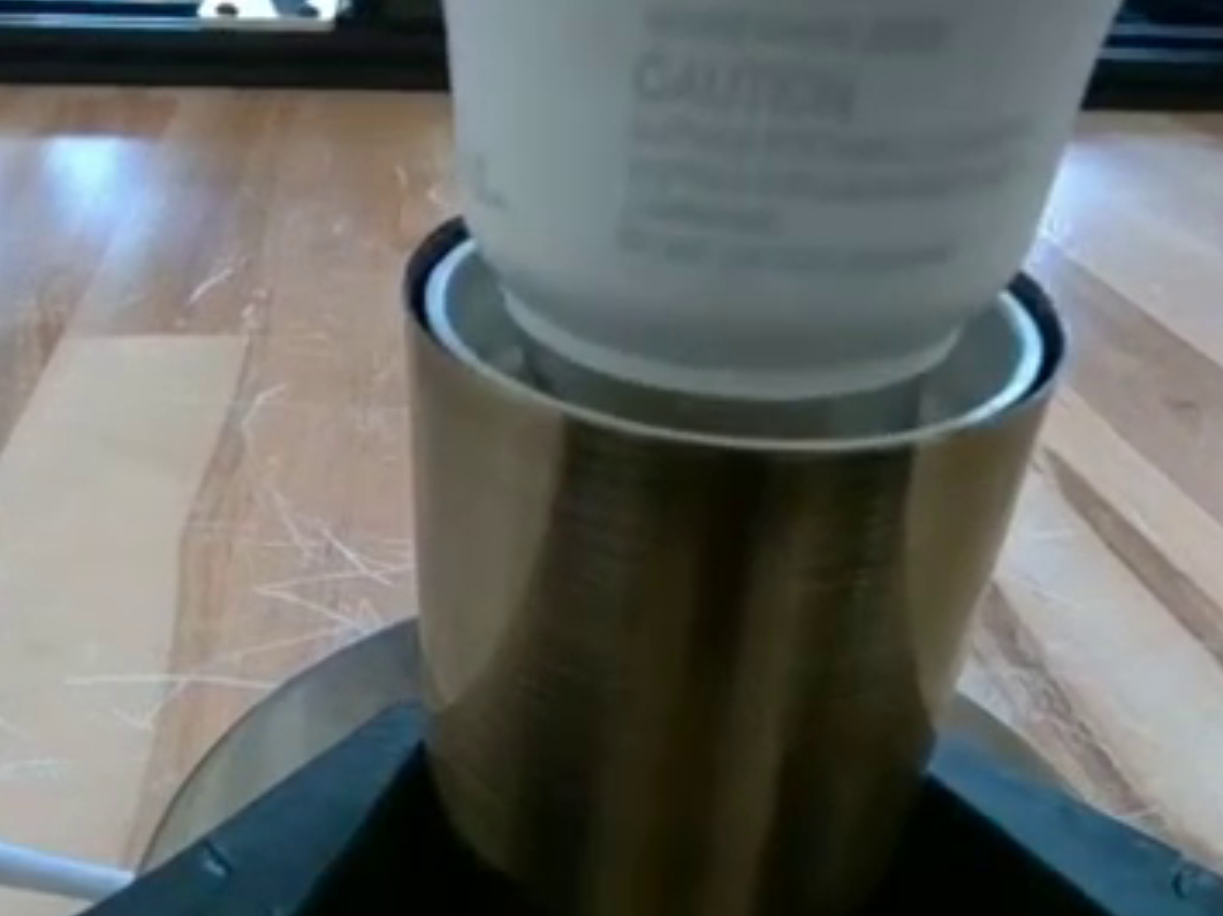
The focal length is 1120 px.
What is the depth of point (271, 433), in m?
0.215
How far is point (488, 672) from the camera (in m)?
0.076
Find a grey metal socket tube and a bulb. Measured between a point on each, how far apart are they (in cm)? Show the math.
Grey metal socket tube: at (706, 568), depth ≈ 6.3 cm
Bulb: at (768, 105), depth ≈ 5.0 cm
Gap across the image ≈ 2.1 cm
Depth gap = 6.3 - 5.0 = 1.3 cm
Distance = √(gap across the image² + depth gap²) = √(2.1² + 1.3²) = 2.5 cm
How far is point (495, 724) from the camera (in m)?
0.078
